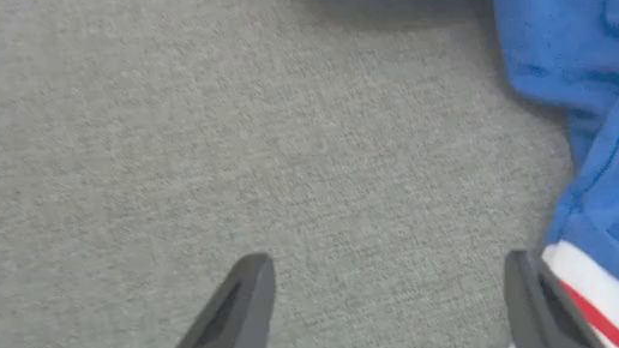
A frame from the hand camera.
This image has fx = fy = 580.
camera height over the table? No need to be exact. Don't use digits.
fifteen centimetres
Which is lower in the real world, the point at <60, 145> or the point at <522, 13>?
the point at <60, 145>
